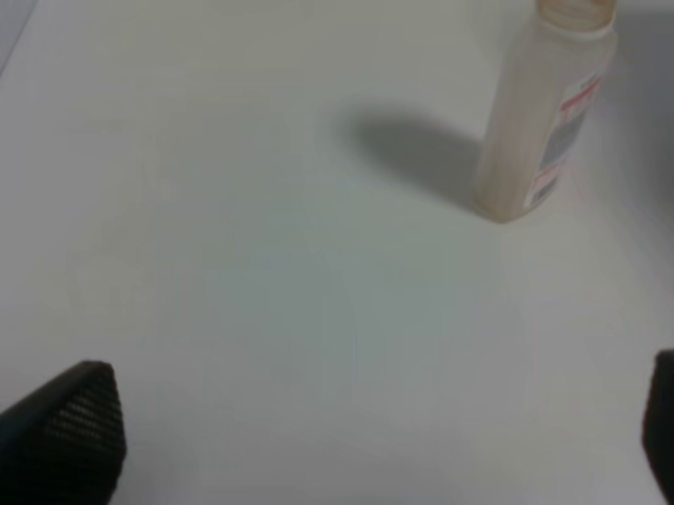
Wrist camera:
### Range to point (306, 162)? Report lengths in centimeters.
approx. 44.8cm

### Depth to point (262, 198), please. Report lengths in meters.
approx. 0.426m

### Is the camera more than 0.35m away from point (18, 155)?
yep

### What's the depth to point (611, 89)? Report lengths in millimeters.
approx. 502mm

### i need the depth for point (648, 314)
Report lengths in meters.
approx. 0.369m

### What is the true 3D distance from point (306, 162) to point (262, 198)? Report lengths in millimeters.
approx. 45mm

